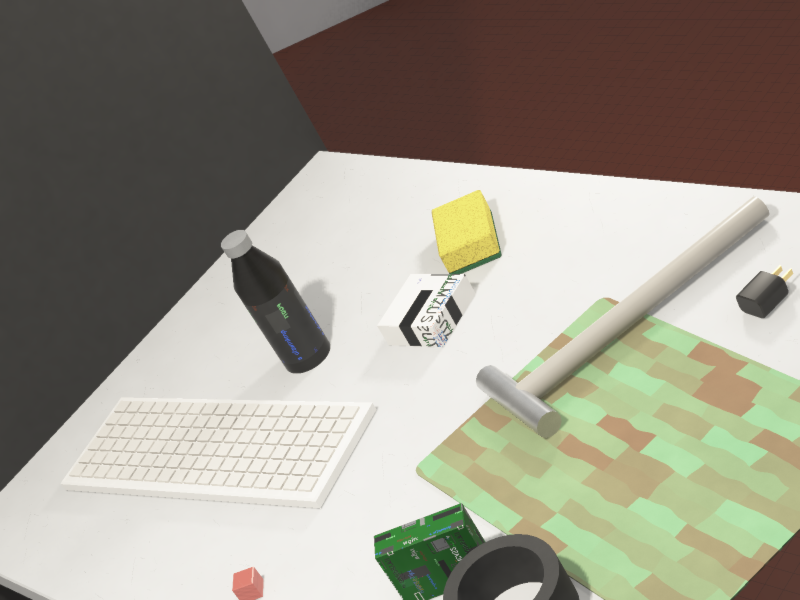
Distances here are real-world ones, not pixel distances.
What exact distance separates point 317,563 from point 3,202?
1.889ft

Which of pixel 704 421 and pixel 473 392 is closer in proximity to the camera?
pixel 704 421

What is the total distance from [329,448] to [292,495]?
0.200ft

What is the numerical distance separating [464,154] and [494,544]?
189.0 centimetres

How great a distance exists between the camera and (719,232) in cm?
151.4

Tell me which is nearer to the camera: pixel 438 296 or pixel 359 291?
pixel 438 296

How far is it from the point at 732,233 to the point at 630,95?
154.6 cm

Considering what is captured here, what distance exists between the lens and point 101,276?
182.8 cm

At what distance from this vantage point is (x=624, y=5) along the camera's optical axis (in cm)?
329.4

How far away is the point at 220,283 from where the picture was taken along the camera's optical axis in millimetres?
1902

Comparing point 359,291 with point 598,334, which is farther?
point 359,291

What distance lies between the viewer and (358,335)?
5.559 feet

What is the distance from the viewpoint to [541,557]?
126.5cm

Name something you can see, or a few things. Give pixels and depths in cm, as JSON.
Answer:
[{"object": "hammer", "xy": [613, 324], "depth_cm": 148.5}, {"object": "plug", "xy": [764, 292], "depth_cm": 142.7}]

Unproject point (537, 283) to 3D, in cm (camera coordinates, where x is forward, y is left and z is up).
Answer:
(162.5, -14.3, 1.7)

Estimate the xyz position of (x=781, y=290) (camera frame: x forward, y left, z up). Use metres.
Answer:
(1.433, -0.351, 0.009)

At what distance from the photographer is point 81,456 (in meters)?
1.725

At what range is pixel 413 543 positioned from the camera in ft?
4.301
